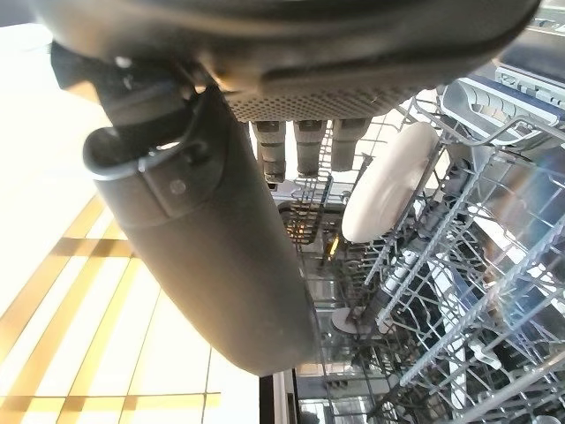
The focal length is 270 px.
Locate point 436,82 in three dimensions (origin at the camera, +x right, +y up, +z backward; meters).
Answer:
(0.031, 0.028, -0.054)

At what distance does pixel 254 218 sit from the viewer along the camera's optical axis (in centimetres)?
6.5

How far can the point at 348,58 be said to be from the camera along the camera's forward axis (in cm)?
4.7

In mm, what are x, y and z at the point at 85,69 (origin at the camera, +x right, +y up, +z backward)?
(-32, 25, -43)

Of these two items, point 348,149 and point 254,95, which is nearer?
point 254,95

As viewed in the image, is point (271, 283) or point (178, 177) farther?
point (271, 283)

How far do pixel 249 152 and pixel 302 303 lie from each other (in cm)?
5.0

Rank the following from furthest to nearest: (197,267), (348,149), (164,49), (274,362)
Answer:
(348,149)
(274,362)
(197,267)
(164,49)

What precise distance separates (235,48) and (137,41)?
0.015 meters

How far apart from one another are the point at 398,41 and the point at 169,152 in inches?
1.70

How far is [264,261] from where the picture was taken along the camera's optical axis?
0.230 feet

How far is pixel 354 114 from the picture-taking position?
0.246ft

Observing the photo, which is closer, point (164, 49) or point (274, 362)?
point (164, 49)

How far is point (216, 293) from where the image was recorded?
69 millimetres

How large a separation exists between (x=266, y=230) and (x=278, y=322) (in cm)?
3.1

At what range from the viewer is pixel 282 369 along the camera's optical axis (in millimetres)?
93

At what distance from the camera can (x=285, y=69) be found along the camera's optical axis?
0.049m

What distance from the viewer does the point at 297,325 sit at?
87mm

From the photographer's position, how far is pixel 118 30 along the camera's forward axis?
0.039 m

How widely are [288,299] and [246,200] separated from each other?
0.035 meters

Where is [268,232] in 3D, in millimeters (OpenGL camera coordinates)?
(-3, -3, -70)

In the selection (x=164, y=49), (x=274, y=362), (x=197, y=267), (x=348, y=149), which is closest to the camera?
(x=164, y=49)
